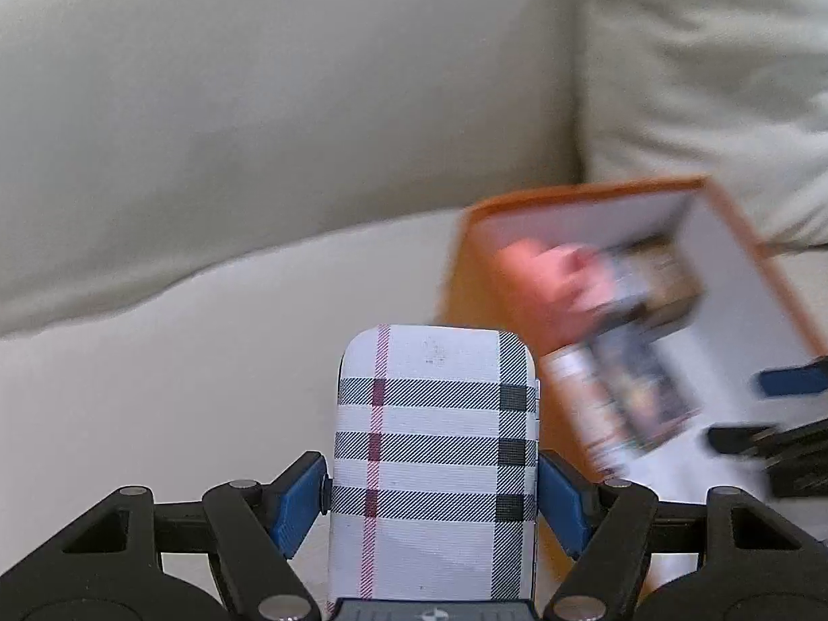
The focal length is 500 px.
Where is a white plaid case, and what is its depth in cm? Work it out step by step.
Position in the image: (435, 438)
Edges: (333, 462), (536, 467)
Apparent size = √((536 − 333)² + (467 − 462)²) = 203 px
True size ≈ 5.5 cm
Distance from the camera = focal length × true size / apparent size = 500 × 5.5 / 203 = 13.5 cm
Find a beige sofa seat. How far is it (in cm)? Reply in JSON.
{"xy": [129, 405], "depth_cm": 32.4}
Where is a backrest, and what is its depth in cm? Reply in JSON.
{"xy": [196, 115], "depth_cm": 31.4}
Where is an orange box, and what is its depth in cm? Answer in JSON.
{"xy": [762, 270], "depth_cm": 31.4}
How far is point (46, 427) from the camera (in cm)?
30.5
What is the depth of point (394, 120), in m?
0.383
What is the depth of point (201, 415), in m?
0.327
